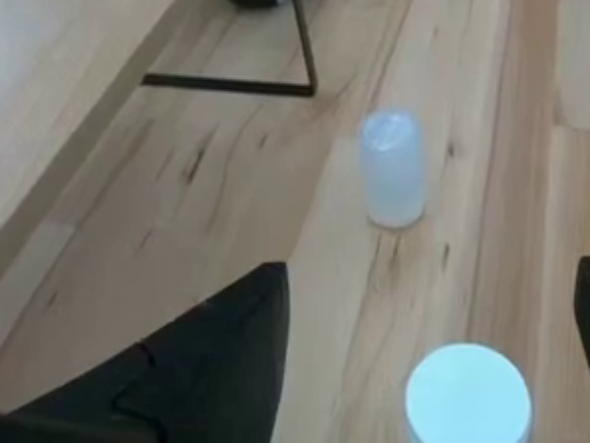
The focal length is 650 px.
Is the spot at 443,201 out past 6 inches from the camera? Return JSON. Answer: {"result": true}
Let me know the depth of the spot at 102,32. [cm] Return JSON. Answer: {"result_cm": 25.2}
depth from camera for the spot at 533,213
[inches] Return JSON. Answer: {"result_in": 13.6}
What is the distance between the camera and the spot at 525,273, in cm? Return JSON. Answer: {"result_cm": 32.2}
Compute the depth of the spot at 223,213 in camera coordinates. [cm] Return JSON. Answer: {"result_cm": 38.4}
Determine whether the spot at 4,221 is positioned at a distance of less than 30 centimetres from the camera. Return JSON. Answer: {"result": true}
